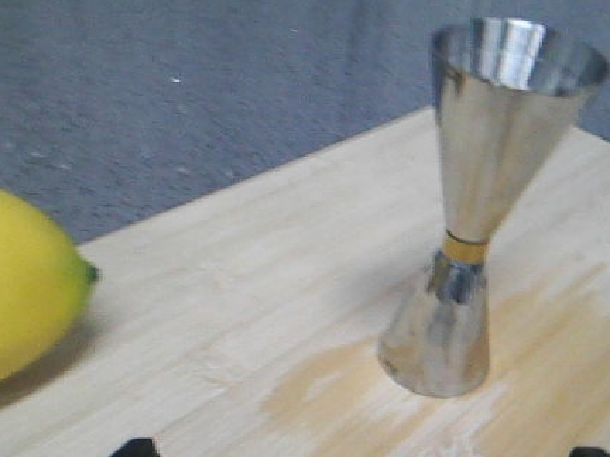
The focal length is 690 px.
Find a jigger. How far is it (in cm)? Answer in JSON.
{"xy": [500, 117], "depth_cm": 16.9}
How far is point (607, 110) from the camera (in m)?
0.482
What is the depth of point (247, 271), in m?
0.281
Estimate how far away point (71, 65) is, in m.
0.443
